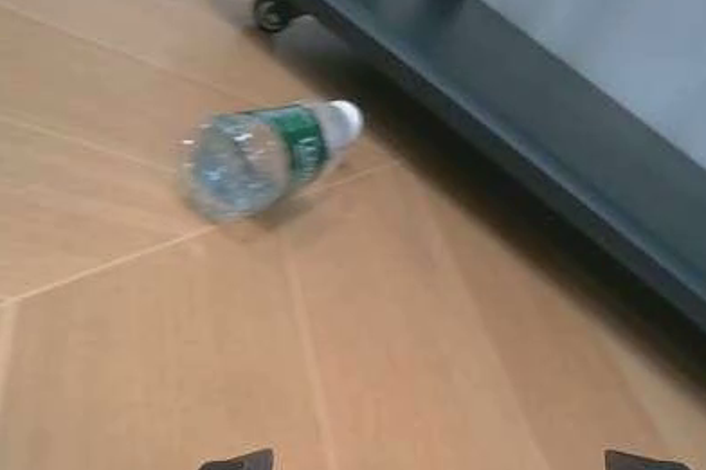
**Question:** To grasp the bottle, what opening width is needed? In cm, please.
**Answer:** Looks like 5.3 cm.

